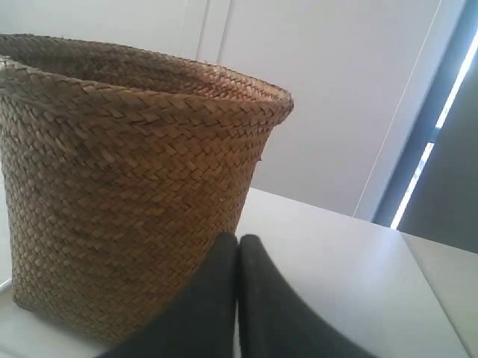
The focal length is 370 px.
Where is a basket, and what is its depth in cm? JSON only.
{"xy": [128, 187], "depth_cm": 25.2}
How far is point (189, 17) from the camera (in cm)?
87.8
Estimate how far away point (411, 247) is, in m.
0.66
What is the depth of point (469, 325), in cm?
47.6
